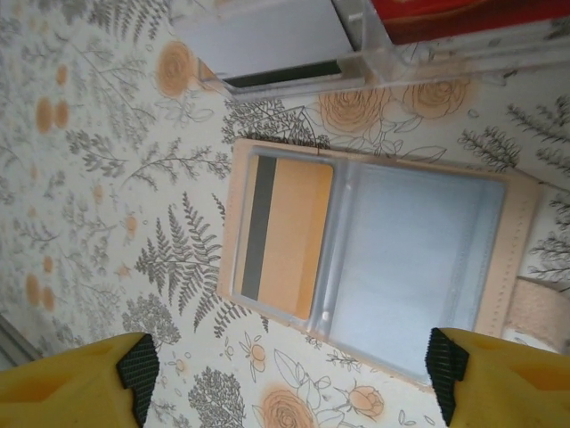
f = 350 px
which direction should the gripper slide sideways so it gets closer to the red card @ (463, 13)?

Right.

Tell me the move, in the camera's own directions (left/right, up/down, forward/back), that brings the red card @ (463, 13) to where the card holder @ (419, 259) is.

Left 10 millimetres, down 100 millimetres, forward 23 millimetres.

